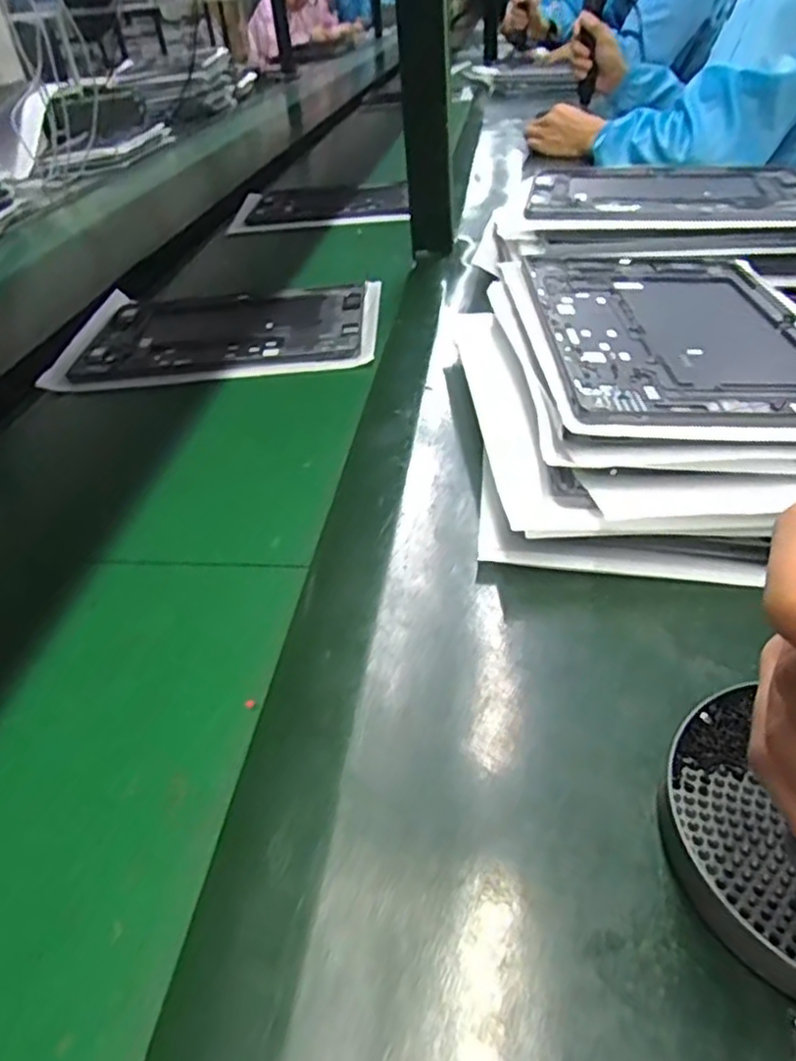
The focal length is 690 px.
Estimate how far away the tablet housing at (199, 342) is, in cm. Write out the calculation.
Edge pixels: (84, 349), (362, 323)
Physical size ≈ 26.3 cm
Apparent size = √((362 - 84)² + (349 - 323)²) = 279 px
Distance from the camera = focal length × physical size / apparent size = 690 × 26.3 / 279 = 65.0 cm
